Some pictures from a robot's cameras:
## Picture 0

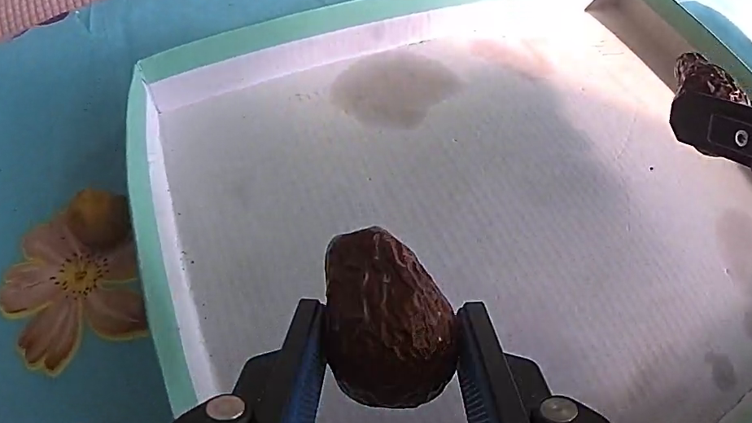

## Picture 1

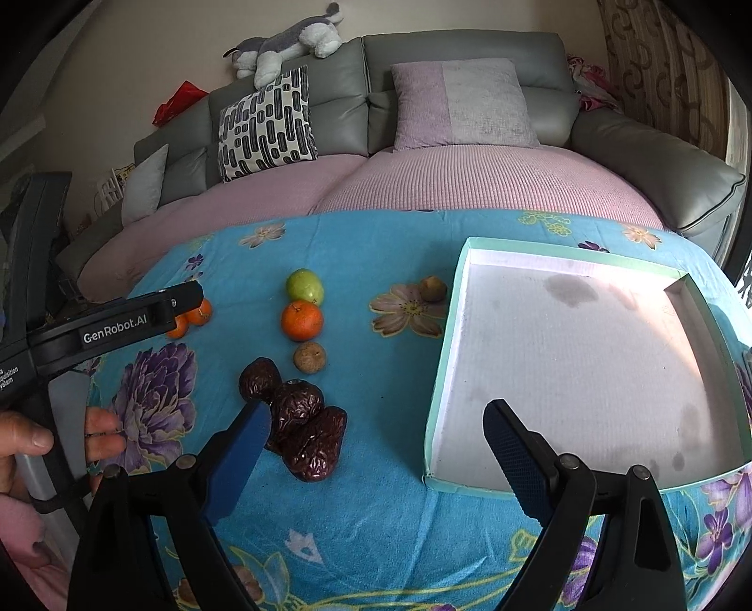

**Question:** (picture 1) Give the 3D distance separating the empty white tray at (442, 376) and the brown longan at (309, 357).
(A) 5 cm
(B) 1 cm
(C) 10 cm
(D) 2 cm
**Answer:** C

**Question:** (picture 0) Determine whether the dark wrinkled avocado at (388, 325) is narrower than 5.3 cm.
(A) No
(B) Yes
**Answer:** B

